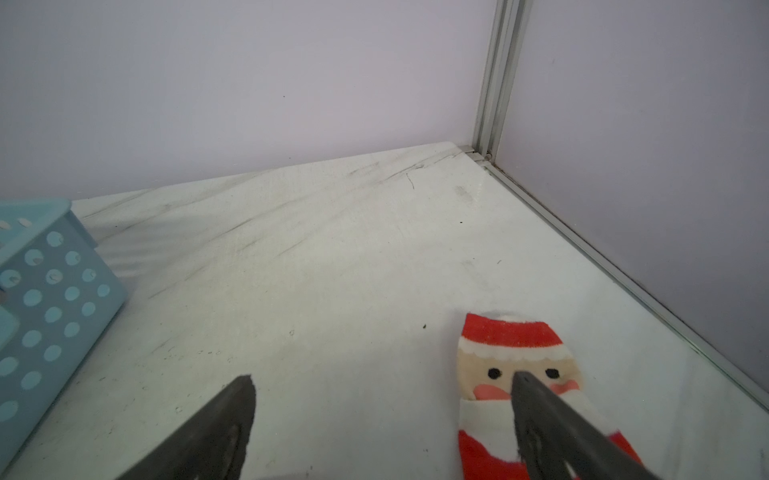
Is the pointing axis of your fingers within 0.05m of the matching sock? Answer yes or no.
Answer:
no
